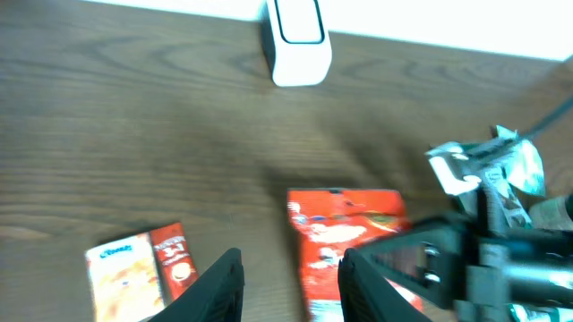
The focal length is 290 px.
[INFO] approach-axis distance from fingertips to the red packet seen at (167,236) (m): 0.167
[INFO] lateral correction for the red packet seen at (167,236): left
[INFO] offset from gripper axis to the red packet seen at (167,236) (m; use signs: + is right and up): (-0.126, -0.133)
